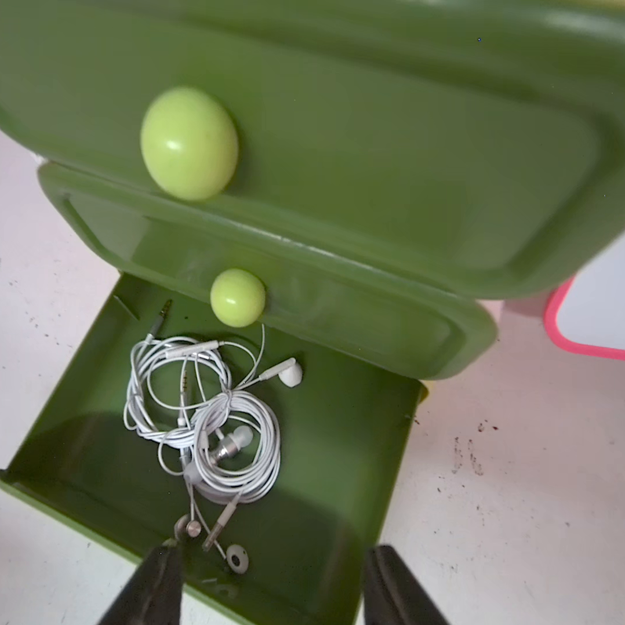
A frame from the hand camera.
[request] Straight-line distance, gripper fingertips to the loose earbud seen at (189,529) (cm)? Tell me briefly.
[reply] About 15.7 centimetres.
[request] Is the pulled-out bottom drawer seen at (345,482) less than 31 centimetres away from the gripper tips or not?
[reply] Yes.
[request] What distance is the white earphones seen at (224,433) from the robot's fingertips (cm)? Tell me briefly.
[reply] 16.8 centimetres from the fingertips.
